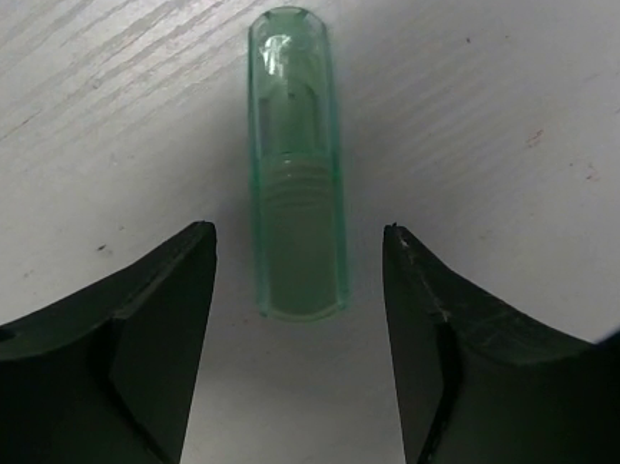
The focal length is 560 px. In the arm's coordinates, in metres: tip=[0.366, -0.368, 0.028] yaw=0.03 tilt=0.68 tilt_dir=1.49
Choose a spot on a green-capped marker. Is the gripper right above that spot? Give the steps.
Green-capped marker: pixel (297, 192)
Spot straight below the gripper: (296, 230)
Offset right in the picture ≈ 0.001 m
Offset up in the picture ≈ 0.011 m
Picture right, in the arm's axes = (cos(yaw), sin(yaw)) = (cos(0.03), sin(0.03)) = (1.000, 0.030)
Picture up, in the arm's axes = (-sin(yaw), cos(yaw)) = (-0.030, 1.000)
Move = offset right * picture right + offset up * picture up = 0.001 * (1.000, 0.030) + 0.011 * (-0.030, 1.000) = (0.001, 0.011) m
Goal = tip + move = (0.366, -0.368) + (0.001, 0.011) = (0.367, -0.357) m
Distance to move = sqrt(0.001^2 + 0.011^2) = 0.011 m
Lined up (within 0.02 m)? 0.011 < 0.02, so yes
